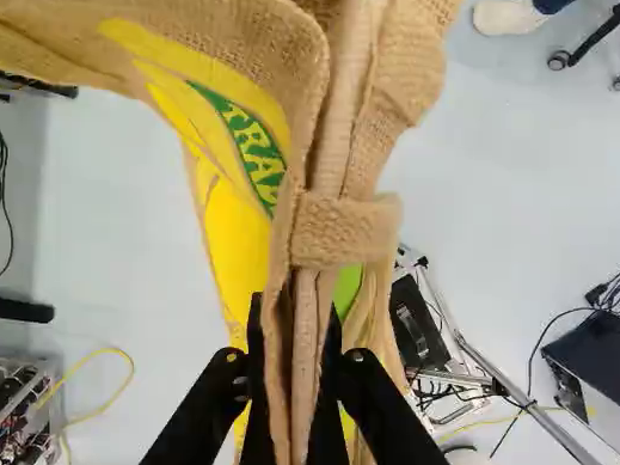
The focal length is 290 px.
In the real scene, the surface at (327, 463) and the surface at (213, 322) are separated by 127 centimeters, point to point.
Of the surface at (191, 352) and the surface at (327, 463), the one nearer the lens is the surface at (327, 463).
The estimated depth of the surface at (161, 147) from the camera is 102 centimeters.
The surface at (520, 79) sits 116 centimeters from the camera.
In camera coordinates, the surface at (520, 206) has a depth of 131 centimeters.
